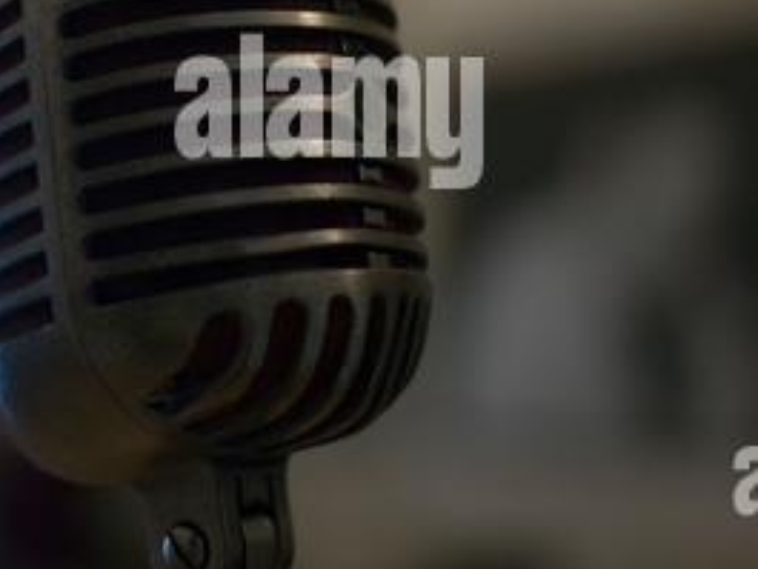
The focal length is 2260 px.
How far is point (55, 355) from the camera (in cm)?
40.6
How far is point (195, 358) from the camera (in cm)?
40.1
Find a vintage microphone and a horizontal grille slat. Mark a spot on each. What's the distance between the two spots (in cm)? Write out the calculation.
Vintage microphone: pixel (187, 255), depth ≈ 39.6 cm
Horizontal grille slat: pixel (256, 267), depth ≈ 40.0 cm
Gap in the image plane ≈ 1.2 cm
Depth gap = 40.0 - 39.6 = 0.4 cm
Straight-line distance = √(gap in the image plane² + depth gap²) = √(1.2² + 0.4²) = 1.3 cm
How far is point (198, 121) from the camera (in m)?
0.401
